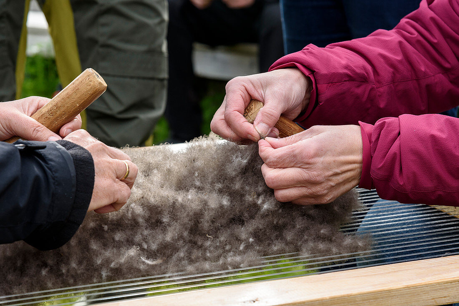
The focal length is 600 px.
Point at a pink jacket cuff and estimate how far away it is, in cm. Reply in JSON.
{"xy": [366, 156], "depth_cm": 80.6}
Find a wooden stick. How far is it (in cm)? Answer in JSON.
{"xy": [70, 101], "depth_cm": 79.6}
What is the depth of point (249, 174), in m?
0.840
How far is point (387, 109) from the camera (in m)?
0.954
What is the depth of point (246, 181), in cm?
83.4
